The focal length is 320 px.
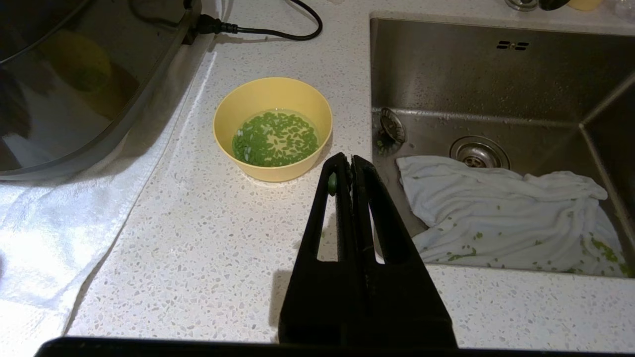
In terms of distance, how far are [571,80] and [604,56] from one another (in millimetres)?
46

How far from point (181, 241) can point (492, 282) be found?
275 mm

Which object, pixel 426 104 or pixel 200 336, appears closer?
pixel 200 336

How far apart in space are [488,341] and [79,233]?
14.15 inches

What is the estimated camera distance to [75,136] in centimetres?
22.6

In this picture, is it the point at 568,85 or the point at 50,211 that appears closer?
the point at 50,211

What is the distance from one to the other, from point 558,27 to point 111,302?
0.612 m

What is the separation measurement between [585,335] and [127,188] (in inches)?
16.41

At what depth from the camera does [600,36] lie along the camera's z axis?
433mm

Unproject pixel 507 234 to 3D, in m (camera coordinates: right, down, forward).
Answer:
(0.251, 0.072, 0.419)

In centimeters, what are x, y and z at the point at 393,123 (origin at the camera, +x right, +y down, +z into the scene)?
(12.8, -9.6, 54.0)

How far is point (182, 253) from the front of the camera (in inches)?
10.90

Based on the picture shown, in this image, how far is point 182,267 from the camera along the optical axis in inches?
10.64

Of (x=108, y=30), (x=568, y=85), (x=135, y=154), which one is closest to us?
(x=108, y=30)

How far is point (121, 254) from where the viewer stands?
10.88 inches

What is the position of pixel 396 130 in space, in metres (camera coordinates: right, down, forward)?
(0.130, -0.083, 0.535)

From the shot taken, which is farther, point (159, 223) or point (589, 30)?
point (589, 30)

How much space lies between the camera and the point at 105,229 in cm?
28.7

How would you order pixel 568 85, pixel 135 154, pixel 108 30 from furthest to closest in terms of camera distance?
pixel 568 85
pixel 135 154
pixel 108 30

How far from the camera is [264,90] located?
1.054 feet

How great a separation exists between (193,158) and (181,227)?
0.075m

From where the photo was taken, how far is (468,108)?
1.778 ft

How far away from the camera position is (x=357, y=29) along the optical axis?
0.433 meters
